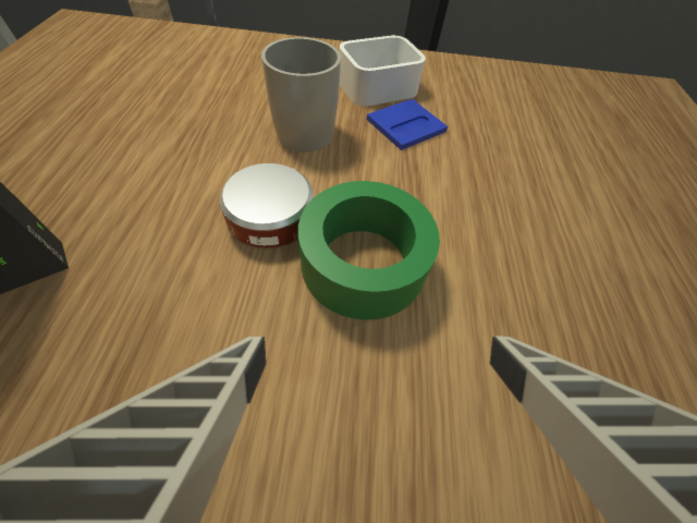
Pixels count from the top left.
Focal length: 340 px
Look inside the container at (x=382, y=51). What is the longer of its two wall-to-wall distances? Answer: ~91 mm.
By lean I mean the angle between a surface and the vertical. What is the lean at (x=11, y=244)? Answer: ~0 deg.
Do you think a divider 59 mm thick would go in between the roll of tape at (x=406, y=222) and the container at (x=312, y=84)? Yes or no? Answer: Yes.
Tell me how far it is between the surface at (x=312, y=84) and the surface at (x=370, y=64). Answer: ~216 mm.
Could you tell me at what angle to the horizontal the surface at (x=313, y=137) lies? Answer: ~83 deg.
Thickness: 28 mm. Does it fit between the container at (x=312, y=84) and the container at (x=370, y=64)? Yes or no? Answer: Yes.
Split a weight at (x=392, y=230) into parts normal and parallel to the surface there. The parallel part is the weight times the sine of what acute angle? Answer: ~90 deg.
